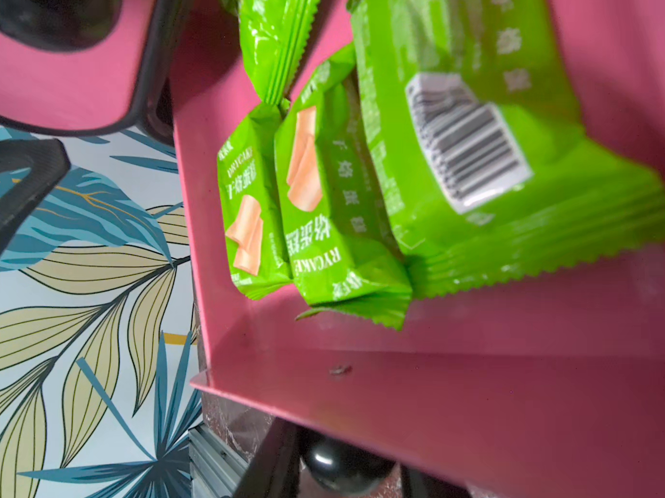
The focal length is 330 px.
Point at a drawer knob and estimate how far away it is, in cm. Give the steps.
Location: (345, 463)
Edges: (304, 453), (380, 483)
Span in pixels = sqrt((380 - 304)^2 + (483 - 453)^2) = 82 px
Actual span ≈ 1.9 cm
Depth = focal length * actual span / span in pixels = 330 * 1.9 / 82 = 7.6 cm
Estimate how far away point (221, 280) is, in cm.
16.8
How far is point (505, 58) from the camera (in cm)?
6.8
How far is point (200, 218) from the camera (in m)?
0.164
